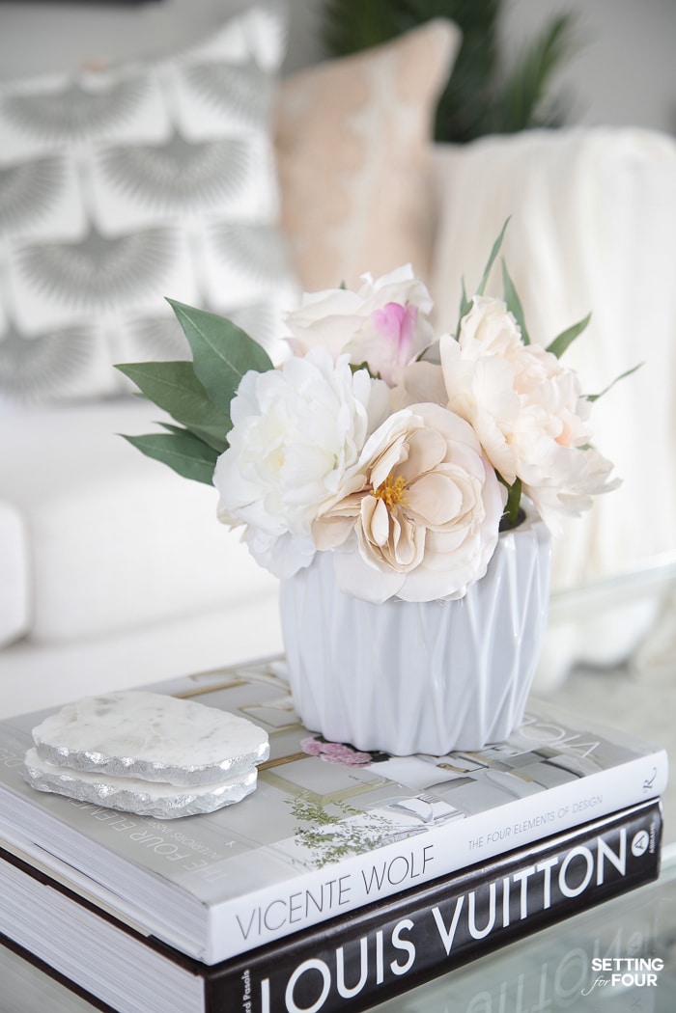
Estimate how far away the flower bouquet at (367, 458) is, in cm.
103.8
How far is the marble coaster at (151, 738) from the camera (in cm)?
99.9
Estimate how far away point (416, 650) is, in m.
1.05
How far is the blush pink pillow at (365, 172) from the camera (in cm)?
261.8
